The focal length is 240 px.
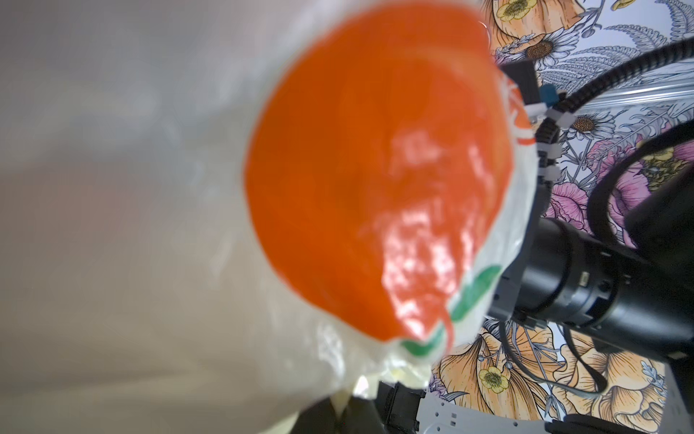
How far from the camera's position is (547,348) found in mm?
631

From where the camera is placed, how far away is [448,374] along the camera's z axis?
28.77 inches

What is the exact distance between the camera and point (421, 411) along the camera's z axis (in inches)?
16.27

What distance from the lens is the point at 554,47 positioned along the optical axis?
58.0 centimetres

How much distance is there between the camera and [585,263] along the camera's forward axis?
13.7 cm

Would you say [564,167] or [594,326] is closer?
[594,326]

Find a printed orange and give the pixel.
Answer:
(375, 169)

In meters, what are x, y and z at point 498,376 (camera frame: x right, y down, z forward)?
(0.441, 0.431, 0.670)

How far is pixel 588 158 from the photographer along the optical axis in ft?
2.23

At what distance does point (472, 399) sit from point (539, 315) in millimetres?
747

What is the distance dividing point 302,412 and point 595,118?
1011 millimetres

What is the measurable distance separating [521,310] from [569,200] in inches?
29.67

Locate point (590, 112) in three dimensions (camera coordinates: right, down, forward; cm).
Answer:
(72.5, -25.9, 69.9)

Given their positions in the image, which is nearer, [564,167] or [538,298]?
[538,298]

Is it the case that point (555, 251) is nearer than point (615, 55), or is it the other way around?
point (555, 251)

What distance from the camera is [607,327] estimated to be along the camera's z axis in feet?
0.45

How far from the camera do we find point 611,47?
556 millimetres

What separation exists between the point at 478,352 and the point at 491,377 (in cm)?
5.9
